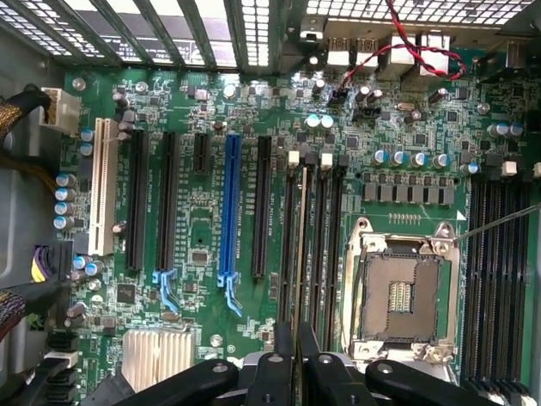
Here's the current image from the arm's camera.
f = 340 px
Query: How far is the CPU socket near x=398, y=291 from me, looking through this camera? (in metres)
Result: 0.225
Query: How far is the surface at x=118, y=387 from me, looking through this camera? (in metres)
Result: 0.178
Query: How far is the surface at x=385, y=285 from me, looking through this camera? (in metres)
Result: 0.225
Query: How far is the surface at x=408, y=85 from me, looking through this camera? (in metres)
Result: 0.221
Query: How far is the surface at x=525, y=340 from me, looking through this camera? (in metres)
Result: 0.226
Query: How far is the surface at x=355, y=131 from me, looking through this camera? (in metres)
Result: 0.227
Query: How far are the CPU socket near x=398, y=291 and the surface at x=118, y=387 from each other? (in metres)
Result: 0.178
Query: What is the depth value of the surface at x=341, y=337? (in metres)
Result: 0.224
